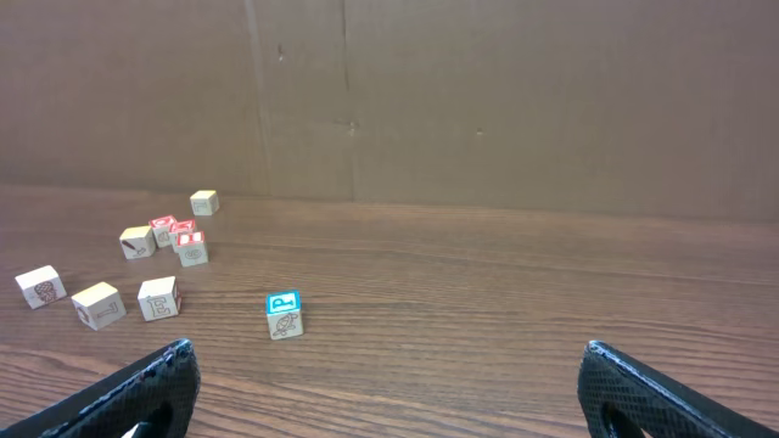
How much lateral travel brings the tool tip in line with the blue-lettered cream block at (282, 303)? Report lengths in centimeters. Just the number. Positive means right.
-9.7
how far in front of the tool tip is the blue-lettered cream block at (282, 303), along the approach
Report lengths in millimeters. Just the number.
227
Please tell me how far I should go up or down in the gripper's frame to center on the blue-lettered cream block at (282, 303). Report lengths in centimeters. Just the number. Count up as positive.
-15.3
